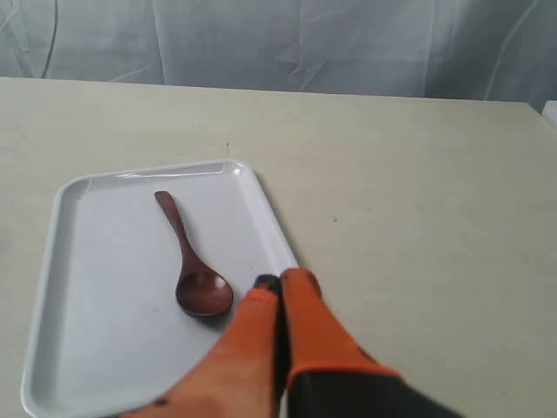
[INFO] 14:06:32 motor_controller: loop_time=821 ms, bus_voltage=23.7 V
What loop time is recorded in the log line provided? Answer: 821 ms
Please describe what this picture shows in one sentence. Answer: A dark brown spoon lies in a white rectangular tray on a light-coloured table, with orange and black gripper fingers in the foreground.
Distance from camera to the point at 25,55 minus distance to the point at 75,236: what is it (centimeters)? Answer: Roughly 42.3 centimetres
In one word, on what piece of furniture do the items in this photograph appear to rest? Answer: Table
Can you see whether the point at 114,42 or the tray near 95,286 is farther from the camera? Answer: The point at 114,42
I want to know how far the tray near 95,286 is from the spoon near 191,260. Give it in centimeters. Answer: Roughly 7.7 centimetres
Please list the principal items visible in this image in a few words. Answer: Brown spoon, white tray, orange gripper fingers
